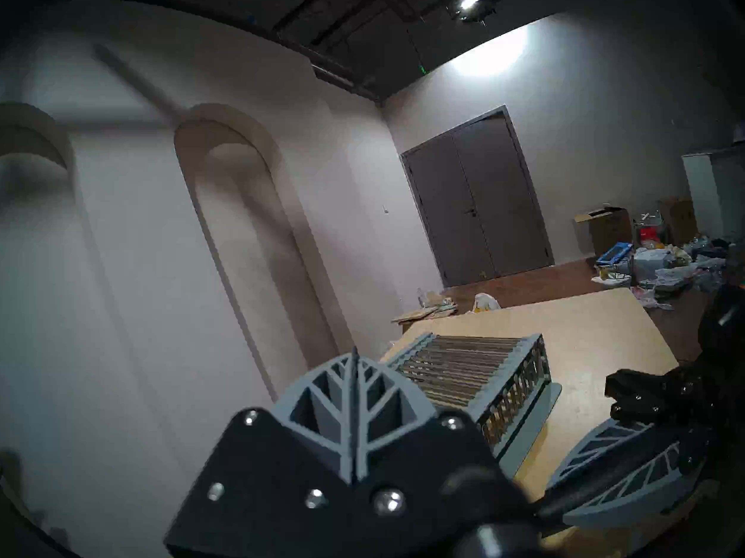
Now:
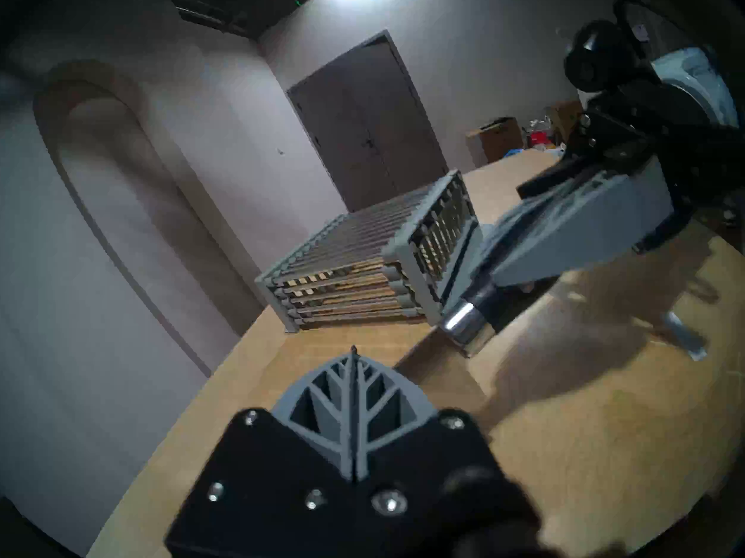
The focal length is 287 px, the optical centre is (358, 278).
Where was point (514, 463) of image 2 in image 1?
out of view
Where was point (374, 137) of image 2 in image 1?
[478, 207]
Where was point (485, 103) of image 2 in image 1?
[598, 188]
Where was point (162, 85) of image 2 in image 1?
[294, 142]
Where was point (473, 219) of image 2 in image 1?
[546, 377]
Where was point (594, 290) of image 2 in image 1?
hidden
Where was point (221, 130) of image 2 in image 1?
[338, 189]
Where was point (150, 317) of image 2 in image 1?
[244, 347]
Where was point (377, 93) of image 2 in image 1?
[487, 166]
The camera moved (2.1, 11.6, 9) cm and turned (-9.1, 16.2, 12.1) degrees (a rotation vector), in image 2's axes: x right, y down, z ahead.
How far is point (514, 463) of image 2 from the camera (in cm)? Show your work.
Same point in image 1: out of view, so can't triangulate
Depth ≈ 13.6 cm
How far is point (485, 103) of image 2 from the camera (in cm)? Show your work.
Same point in image 1: (598, 188)
Lens distortion: too large to triangulate
Depth ≈ 330.2 cm
